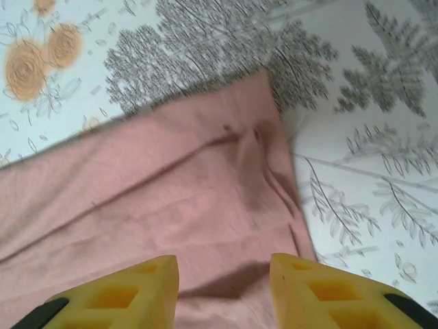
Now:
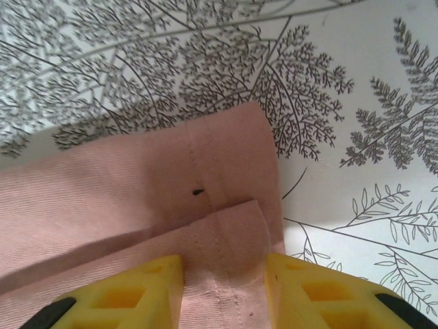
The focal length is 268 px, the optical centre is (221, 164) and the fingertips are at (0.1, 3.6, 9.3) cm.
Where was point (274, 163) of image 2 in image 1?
[278, 114]
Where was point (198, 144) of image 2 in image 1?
[227, 101]
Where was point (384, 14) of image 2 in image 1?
[353, 5]
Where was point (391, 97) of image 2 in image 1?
[369, 57]
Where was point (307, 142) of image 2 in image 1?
[306, 96]
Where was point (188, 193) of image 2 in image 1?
[221, 128]
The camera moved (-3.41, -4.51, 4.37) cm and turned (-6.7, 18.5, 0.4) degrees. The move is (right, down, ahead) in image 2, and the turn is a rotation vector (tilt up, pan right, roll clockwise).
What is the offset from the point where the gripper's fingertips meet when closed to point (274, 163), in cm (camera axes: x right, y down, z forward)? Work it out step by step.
Match in image 1: (278, 114)
Lens distortion: small
Without the rotation = (278, 114) rotated by (6.7, -18.5, -0.4) degrees = (190, 81)
Parallax in x = 190 - 274 = -84 px
Pixels from centre = 190 - 221 = -31 px
Depth = (focal length * move right - pixels from centre * move ahead) / parallax = (268 * (-3.41) - (-31) * 4.37) / (-84) = (-913.88 - (-135.47)) / (-84) = -778.41 / (-84) = 9.3 cm
Right of the camera = (x - centre x) * depth / focal length = (274 - 221) * 9.3 / 268 = 1.8 cm
Down from the camera = (y - centre y) * depth / focal length = (163 - 164) * 9.3 / 268 = 0.0 cm
From the fingertips = (right, down, depth) - fingertips = (1.8, 0.0, 9.3) - (0.1, 3.6, 9.3) = (1.7, -3.6, 0.0) cm
Between the fingers? no
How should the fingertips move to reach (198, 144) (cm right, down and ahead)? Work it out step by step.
Match in image 1: (227, 101)
Lens distortion: small
Without the rotation = (227, 101) rotated by (6.7, -18.5, -0.4) degrees = (136, 63)
Parallax in y = 63 - 144 = -81 px
Pixels from centre = 63 - 164 = -101 px
Depth = (focal length * move down - pixels from centre * move ahead) / parallax = (268 * (-4.51) - (-101) * 4.37) / (-81) = (-1208.68 - (-441.37)) / (-81) = -767.31 / (-81) = 9.5 cm
Right of the camera = (x - centre x) * depth / focal length = (198 - 221) * 9.5 / 268 = -0.8 cm
Down from the camera = (y - centre y) * depth / focal length = (144 - 164) * 9.5 / 268 = -0.7 cm
From the fingertips = (right, down, depth) - fingertips = (-0.8, -0.7, 9.5) - (0.1, 3.6, 9.3) = (-0.9, -4.3, 0.2) cm
Between the fingers? no
